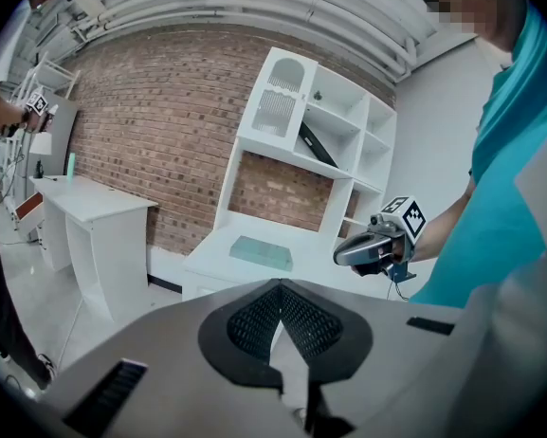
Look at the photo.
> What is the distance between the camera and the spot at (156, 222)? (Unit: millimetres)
980 millimetres
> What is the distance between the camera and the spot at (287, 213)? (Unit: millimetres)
1074 millimetres
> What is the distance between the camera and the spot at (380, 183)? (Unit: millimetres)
835 millimetres
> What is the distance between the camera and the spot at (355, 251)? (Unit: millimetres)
222 millimetres
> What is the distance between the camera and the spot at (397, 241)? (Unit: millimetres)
203 millimetres
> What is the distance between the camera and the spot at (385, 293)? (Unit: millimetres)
541 millimetres
